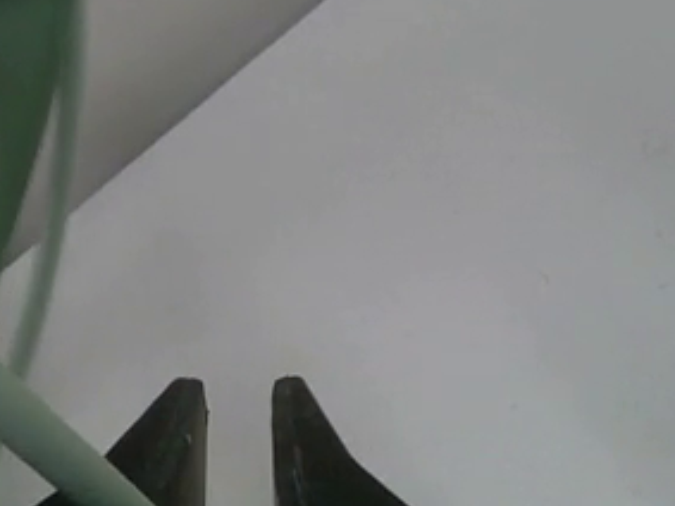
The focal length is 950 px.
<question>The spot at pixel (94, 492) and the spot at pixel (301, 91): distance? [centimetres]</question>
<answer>70.5 centimeters</answer>
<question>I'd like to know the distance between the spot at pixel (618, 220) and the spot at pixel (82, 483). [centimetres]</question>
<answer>49.1 centimeters</answer>
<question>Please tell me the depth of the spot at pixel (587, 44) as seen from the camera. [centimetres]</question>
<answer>63.4 centimeters</answer>
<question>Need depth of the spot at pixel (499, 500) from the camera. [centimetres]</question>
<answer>47.6 centimeters</answer>
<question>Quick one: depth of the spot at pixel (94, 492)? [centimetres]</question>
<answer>8.5 centimeters</answer>
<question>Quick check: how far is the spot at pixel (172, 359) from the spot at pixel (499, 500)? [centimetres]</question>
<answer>27.8 centimeters</answer>
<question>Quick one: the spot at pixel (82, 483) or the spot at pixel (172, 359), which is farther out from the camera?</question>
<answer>The spot at pixel (172, 359)</answer>
